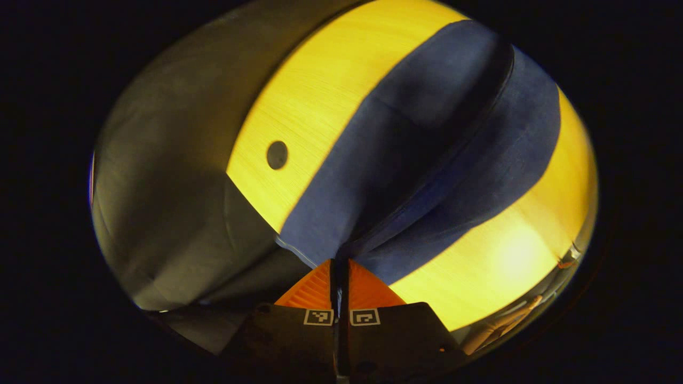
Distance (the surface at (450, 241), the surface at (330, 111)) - 22.1 cm
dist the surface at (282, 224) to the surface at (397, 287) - 20.0 cm
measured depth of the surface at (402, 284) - 19.4 cm
